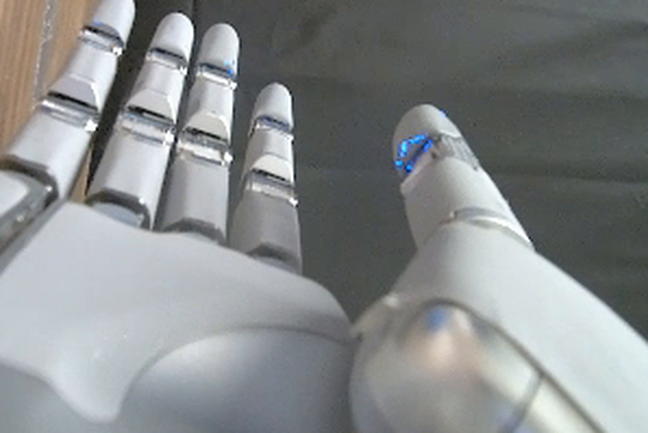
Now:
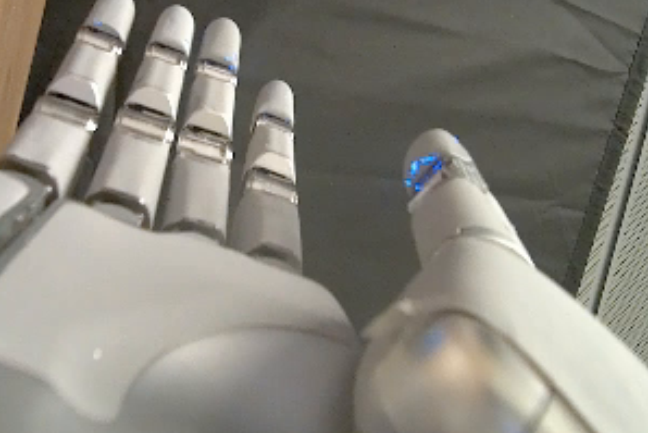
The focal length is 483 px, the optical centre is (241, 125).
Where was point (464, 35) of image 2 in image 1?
[543, 12]
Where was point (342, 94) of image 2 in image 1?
[418, 86]
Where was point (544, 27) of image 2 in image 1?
out of view
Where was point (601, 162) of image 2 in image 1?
out of view
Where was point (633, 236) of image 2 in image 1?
out of view
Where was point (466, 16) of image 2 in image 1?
out of view
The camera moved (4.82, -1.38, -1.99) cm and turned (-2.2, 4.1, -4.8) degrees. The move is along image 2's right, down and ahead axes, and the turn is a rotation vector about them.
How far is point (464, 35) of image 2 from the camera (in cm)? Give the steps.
Match in image 1: (543, 12)
Lens distortion: small, but non-square pixels can throw off triangulation
Depth by eye ≈ 65.9 cm
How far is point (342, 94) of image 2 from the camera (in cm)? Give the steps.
Match in image 1: (418, 86)
Lens distortion: small
Corrected for the turn = (418, 86) rotated by (2.2, -4.1, 4.8) degrees = (384, 82)
Disparity in x = 384 − 342 = 42 px
Pixels from centre = 384 − 241 = 143 px
Depth = (focal length × move right − pixels from centre × move ahead) / disparity = (483 × 4.82 − 143 × (-1.99)) / 42 = (2328.06 − (-284.57)) / 42 = 2612.63 / 42 = 62.2 cm
